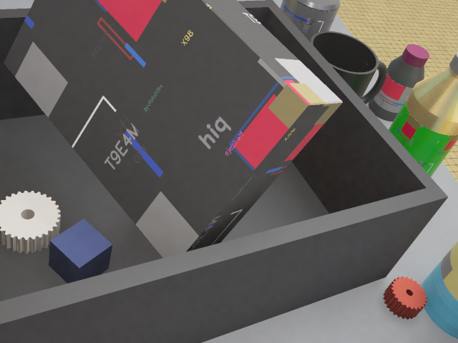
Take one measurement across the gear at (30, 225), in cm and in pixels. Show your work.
Real size ≈ 5.2 cm
Opposite edges: (30, 192), (30, 251)
Size in pixels = 251 − 192 = 59 px
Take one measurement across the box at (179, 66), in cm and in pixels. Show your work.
Real size ≈ 16.5 cm
Opposite edges: (86, 164), (239, 4)
Size in pixels = √((239 − 86)² + (164 − 4)²) = 221 px
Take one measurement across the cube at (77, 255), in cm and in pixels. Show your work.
Real size ≈ 5.0 cm
Opposite edges: (54, 270), (105, 238)
Size in pixels = √((105 − 54)² + (270 − 238)²) = 60 px
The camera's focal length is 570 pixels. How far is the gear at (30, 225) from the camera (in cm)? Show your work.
Distance from the camera = focal length × real size / size in pixels = 570 × 5.2 / 59 = 50.2 cm
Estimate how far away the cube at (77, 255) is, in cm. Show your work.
Distance from the camera = focal length × real size / size in pixels = 570 × 5.0 / 60 = 47.5 cm
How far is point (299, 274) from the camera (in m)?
0.447
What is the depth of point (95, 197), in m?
0.531
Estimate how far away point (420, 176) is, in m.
0.482
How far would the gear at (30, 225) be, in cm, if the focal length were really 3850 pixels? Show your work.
Distance from the camera = focal length × real size / size in pixels = 3850 × 5.2 / 59 = 339.3 cm
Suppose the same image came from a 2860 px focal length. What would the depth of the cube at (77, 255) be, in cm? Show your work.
Distance from the camera = focal length × real size / size in pixels = 2860 × 5.0 / 60 = 238.3 cm
